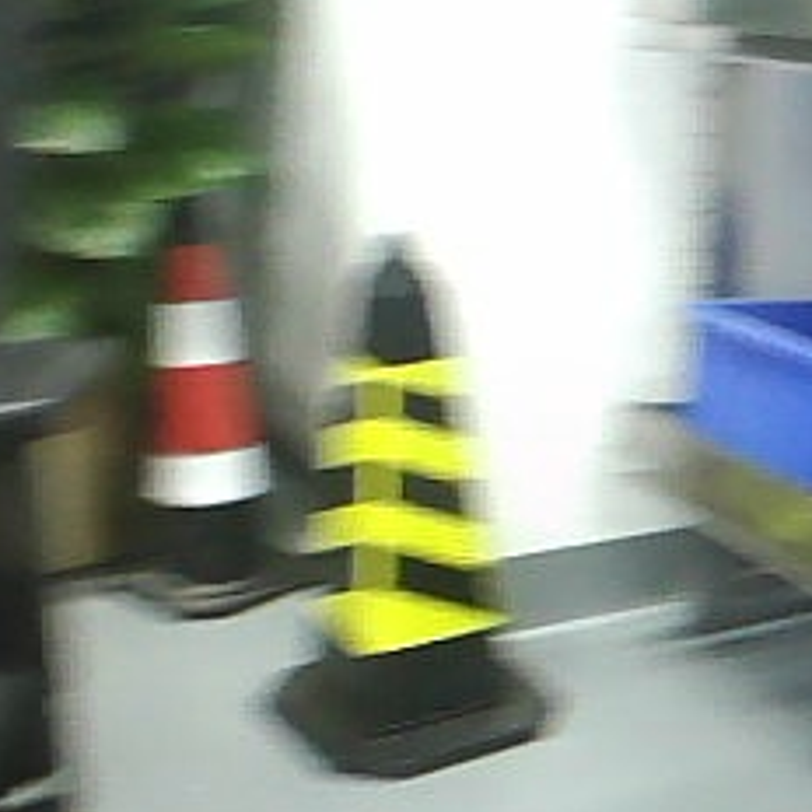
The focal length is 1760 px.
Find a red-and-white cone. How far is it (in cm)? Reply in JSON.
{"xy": [208, 474], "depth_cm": 256.2}
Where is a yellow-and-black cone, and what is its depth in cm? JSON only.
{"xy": [411, 691], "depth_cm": 213.9}
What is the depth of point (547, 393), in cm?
228.9
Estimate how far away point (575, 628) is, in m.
2.516
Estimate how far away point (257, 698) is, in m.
2.311
